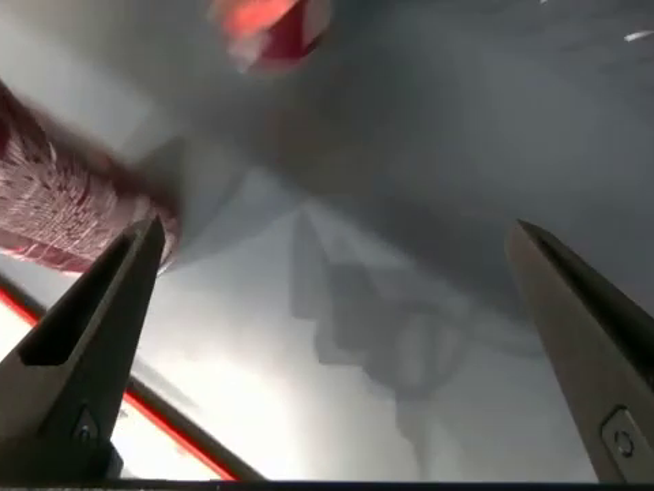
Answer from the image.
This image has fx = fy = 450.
the spot at (496, 359) / the spot at (399, 364) distance (centimeters) = 5.3
range to the spot at (496, 359) (centimeters) = 24.8
the spot at (346, 469) z-depth (centimeters) = 23.6
the spot at (202, 400) z distance from camera (centimeters) = 24.6
the spot at (653, 285) depth value (centimeters) = 25.4
further back: the spot at (634, 443) or the spot at (399, 364) = spot at (399, 364)
